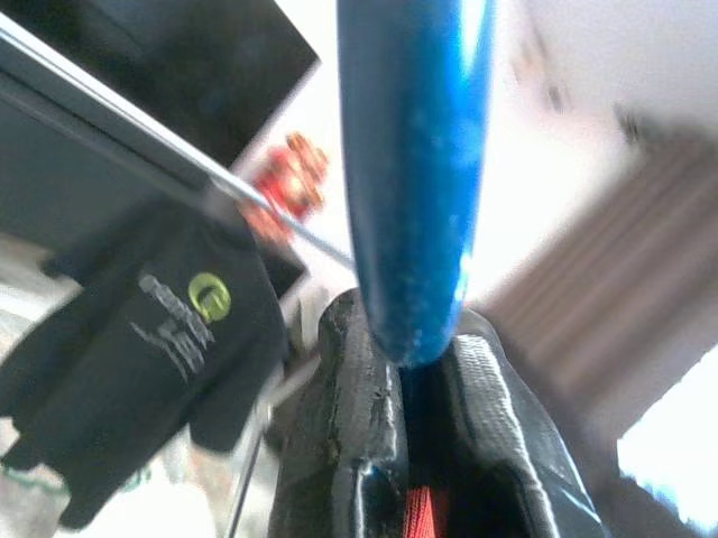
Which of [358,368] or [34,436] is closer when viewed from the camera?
[358,368]

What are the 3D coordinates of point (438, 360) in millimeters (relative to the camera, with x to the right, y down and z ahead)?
(12, 13, 68)

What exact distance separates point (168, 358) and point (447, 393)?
33.73 inches

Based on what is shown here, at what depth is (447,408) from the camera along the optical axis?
6.3 cm

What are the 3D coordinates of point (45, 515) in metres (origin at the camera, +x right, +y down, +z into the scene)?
(-0.662, 0.516, 0.957)

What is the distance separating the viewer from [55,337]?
2.713 feet

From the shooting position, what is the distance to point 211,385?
831mm

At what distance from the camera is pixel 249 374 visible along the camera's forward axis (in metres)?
0.828

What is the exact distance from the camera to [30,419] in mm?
829

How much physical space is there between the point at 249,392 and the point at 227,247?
267 millimetres

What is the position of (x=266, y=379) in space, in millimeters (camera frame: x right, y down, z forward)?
(-171, 199, 829)

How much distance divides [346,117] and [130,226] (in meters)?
0.844

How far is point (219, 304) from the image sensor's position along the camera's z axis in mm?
816

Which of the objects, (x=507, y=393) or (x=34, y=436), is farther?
(x=34, y=436)

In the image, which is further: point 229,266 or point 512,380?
point 229,266

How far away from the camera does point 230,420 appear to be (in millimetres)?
828

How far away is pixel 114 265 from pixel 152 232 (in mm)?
90

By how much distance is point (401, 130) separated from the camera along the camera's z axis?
5.6cm

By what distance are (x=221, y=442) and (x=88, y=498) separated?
0.294m

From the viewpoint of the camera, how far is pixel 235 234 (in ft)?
2.640

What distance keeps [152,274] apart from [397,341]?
0.833 meters
